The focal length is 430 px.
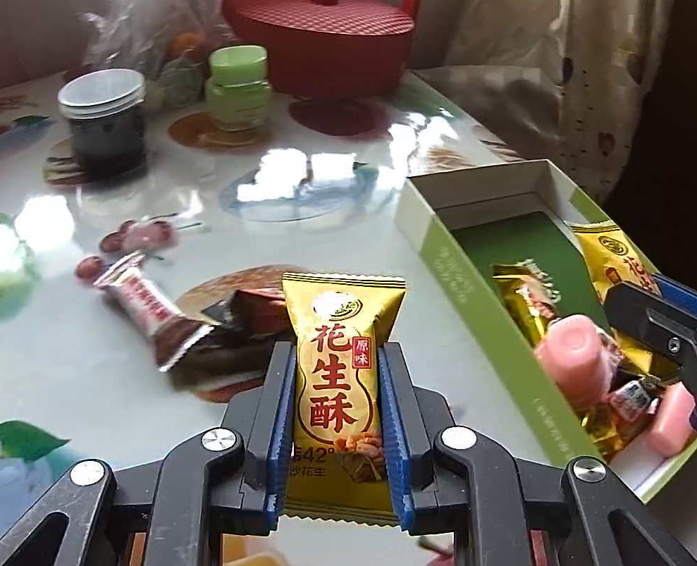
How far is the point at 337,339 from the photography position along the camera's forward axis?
118 mm

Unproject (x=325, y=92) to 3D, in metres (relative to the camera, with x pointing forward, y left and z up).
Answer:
(0.409, 0.023, 0.192)

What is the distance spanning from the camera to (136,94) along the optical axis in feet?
0.89

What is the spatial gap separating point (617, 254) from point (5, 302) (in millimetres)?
322

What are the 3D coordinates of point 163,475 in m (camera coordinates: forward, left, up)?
(0.067, 0.032, -0.035)

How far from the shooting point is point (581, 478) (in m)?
0.07

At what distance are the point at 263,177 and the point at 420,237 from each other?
126mm

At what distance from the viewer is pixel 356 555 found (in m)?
0.16

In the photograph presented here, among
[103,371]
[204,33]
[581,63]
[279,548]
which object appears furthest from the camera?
[581,63]

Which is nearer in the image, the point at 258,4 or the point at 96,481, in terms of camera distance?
the point at 96,481

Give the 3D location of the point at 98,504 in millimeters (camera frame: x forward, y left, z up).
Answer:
(58, 42, -39)

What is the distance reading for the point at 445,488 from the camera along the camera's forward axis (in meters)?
0.07

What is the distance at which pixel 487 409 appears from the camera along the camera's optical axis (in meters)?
0.22

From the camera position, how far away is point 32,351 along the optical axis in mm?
189

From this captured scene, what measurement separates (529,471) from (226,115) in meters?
0.35

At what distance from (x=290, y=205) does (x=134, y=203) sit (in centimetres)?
11.1

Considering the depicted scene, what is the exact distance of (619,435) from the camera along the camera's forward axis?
0.20 metres

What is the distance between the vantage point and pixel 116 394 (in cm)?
18.8

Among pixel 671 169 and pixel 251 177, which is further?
pixel 671 169

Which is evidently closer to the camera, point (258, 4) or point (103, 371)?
point (103, 371)

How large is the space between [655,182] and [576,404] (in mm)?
891

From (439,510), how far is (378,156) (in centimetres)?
32.3

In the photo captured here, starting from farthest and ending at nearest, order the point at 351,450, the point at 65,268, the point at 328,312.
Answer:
1. the point at 65,268
2. the point at 328,312
3. the point at 351,450
